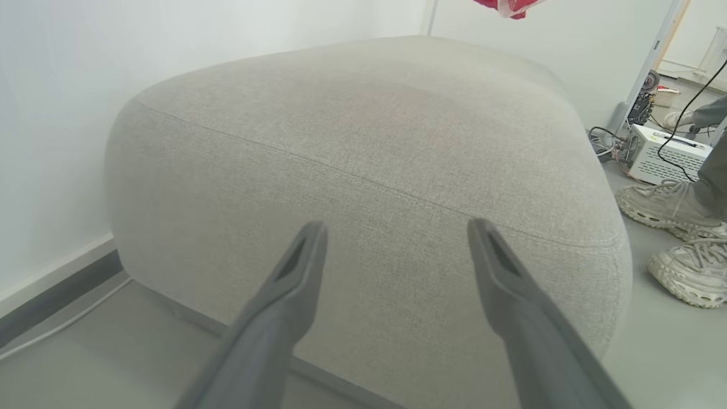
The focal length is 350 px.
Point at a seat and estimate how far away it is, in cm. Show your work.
Position in the image: (375, 145)
Edges: (110, 132), (632, 288)
Apparent span = √((632 - 110)² + (288 - 132)²) = 545 px
Physical span ≈ 52.4 cm
Distance = focal length × physical span / apparent span = 350 × 52.4 / 545 = 33.7 cm
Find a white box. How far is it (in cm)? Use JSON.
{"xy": [669, 152], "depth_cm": 128.8}
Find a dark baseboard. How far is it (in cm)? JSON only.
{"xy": [29, 308], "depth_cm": 44.0}
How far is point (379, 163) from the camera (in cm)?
30.1
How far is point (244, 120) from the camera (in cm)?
32.7
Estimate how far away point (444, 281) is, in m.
0.279
